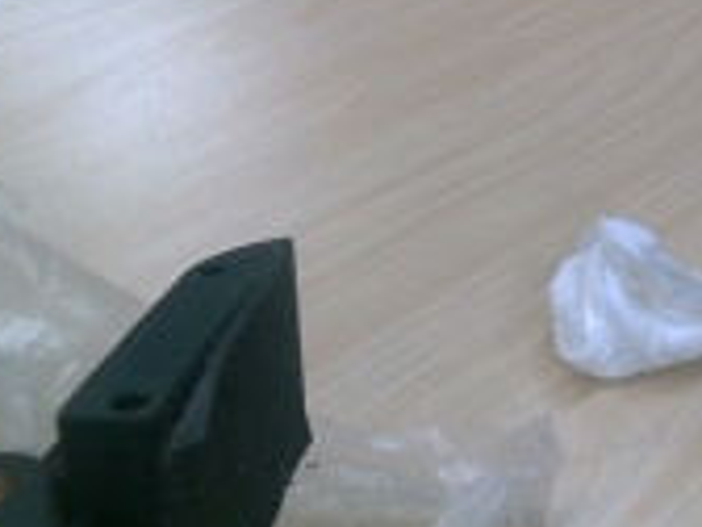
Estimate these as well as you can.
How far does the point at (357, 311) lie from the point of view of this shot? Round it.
31 cm.
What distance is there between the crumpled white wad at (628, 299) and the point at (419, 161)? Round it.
12 cm.
